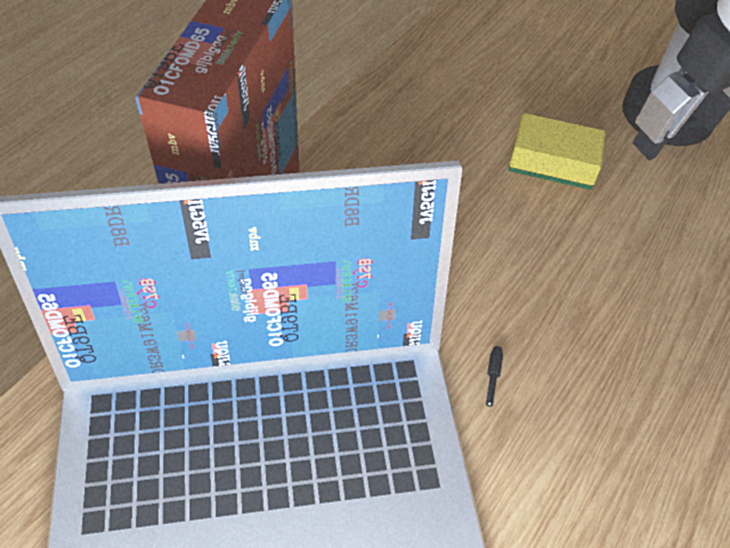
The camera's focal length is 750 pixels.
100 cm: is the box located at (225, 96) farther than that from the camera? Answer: no
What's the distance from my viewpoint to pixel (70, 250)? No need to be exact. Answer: 50 cm
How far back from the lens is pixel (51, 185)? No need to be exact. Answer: 199 cm
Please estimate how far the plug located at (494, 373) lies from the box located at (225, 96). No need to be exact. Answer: 31 cm
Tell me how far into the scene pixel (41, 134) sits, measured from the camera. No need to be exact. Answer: 210 cm
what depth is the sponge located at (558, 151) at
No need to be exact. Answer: 75 cm
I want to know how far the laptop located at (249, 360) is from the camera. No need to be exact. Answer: 61 cm
